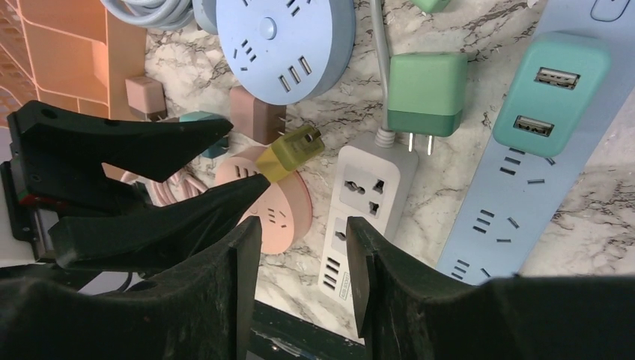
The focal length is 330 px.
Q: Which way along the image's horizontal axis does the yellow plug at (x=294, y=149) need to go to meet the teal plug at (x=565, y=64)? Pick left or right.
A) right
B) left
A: A) right
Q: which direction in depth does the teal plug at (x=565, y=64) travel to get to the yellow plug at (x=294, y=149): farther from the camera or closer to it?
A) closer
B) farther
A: B) farther
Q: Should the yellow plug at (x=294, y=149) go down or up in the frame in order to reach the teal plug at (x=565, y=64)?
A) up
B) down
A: A) up
